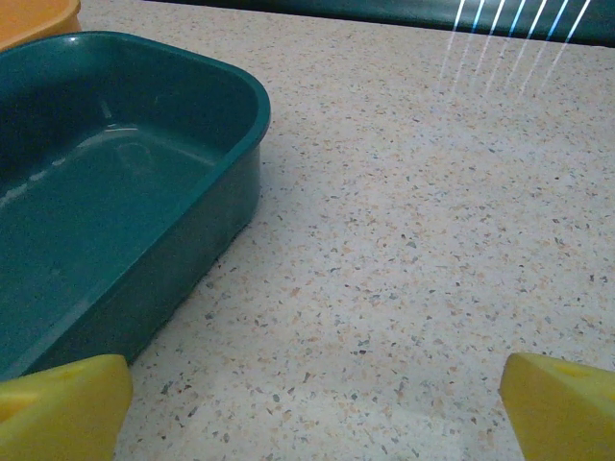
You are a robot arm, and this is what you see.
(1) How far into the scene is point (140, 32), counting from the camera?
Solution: approx. 36.6 cm
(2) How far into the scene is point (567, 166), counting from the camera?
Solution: approx. 24.8 cm
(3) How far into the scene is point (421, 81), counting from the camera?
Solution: approx. 31.3 cm
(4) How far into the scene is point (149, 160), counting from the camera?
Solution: approx. 24.2 cm
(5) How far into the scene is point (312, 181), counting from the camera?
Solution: approx. 23.7 cm
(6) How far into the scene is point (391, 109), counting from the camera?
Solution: approx. 28.7 cm
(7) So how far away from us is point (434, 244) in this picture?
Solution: approx. 20.7 cm
